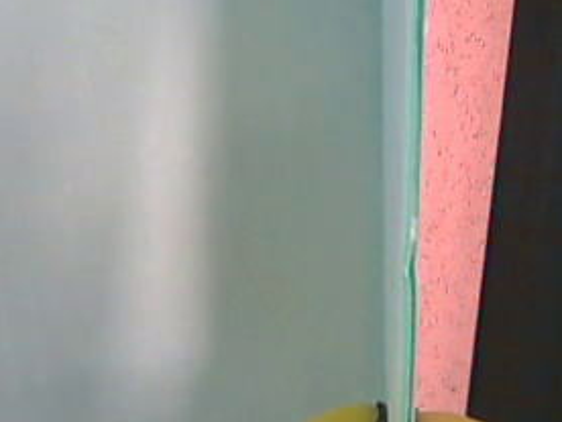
Camera distance of the surface at <438, 365>? (Unit: millimetres)

452 mm

Camera distance of the surface at <518, 372>? (Unit: millimetres)

512 mm

Camera distance of the surface at <459, 251>? (Unit: millimetres)

457 mm

Camera distance of the surface at <510, 51>? (Unit: millimetres)

494 mm

Camera distance of the surface at <489, 19>? (Unit: millimetres)

445 mm

